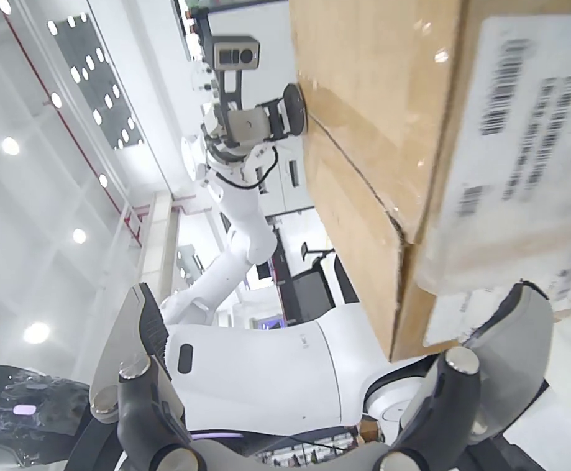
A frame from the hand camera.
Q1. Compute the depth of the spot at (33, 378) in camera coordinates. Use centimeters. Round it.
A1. 55 cm

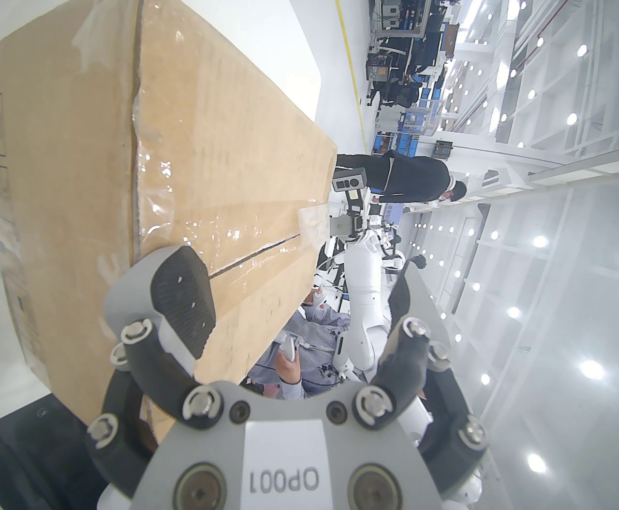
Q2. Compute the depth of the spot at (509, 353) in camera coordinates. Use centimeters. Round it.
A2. 501 cm

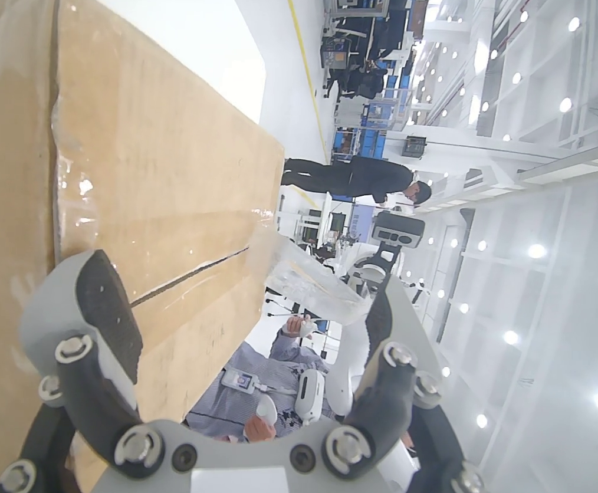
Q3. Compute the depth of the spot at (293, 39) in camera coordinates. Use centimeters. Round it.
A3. 319 cm

